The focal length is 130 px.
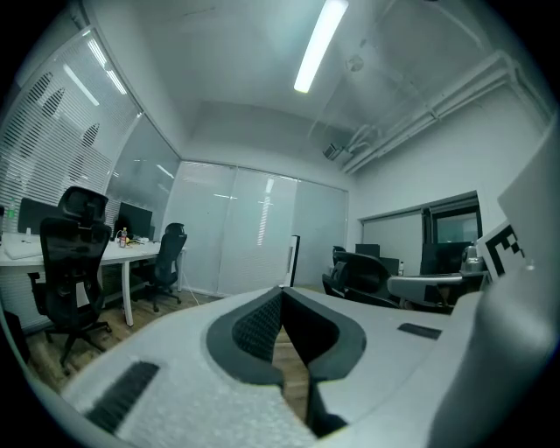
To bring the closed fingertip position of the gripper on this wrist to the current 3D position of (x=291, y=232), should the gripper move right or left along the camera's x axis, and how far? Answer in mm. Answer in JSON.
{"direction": "right", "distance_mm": 212}

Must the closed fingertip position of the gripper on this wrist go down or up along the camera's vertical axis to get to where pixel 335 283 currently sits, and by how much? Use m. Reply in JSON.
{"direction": "down", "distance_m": 0.203}

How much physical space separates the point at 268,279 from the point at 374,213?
2.293 meters

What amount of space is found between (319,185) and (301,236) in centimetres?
110.9

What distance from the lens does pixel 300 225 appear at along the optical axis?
7.839 feet

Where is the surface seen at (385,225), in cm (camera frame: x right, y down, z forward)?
(192.6, 3.2, 202.2)

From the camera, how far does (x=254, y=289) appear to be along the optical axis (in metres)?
2.101

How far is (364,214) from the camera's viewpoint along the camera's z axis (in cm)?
243.3

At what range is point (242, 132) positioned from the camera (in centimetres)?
233.9

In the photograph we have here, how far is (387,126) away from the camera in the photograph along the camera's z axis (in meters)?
1.614

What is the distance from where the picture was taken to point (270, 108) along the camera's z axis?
7.792ft

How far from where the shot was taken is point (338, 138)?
8.405 ft

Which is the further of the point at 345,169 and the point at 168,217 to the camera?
the point at 345,169

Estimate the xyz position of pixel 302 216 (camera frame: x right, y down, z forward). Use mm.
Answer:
(423, -130, 2418)

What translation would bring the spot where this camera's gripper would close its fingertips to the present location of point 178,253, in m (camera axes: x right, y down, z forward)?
(-1.357, 0.344, 1.371)

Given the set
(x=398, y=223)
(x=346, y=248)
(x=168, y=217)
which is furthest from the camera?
(x=346, y=248)

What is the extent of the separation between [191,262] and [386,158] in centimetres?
399.2

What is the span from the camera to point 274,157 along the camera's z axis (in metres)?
2.430

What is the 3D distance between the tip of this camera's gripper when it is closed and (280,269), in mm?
2240

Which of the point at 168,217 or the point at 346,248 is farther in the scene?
the point at 346,248

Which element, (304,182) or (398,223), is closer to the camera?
(398,223)

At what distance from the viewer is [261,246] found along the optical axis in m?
2.211

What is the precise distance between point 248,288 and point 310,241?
1.387 m

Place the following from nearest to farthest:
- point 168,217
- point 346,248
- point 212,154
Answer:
point 168,217, point 212,154, point 346,248

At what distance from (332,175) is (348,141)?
0.970m

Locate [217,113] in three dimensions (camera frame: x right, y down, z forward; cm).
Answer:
(-138.2, -246.4, 226.6)

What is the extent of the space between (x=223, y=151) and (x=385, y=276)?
2848mm
